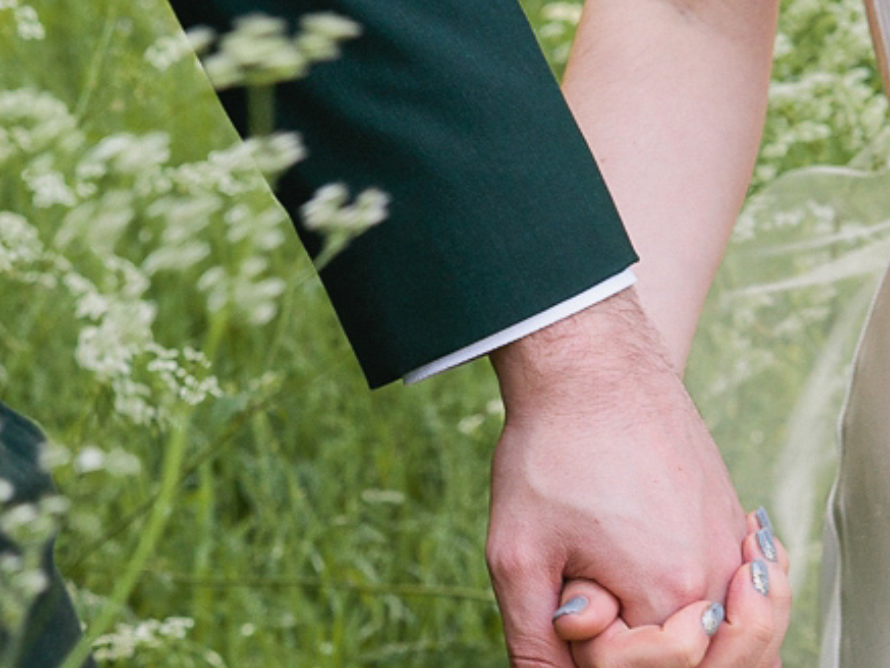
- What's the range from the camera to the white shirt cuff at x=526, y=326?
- Looks like 42.1 inches.
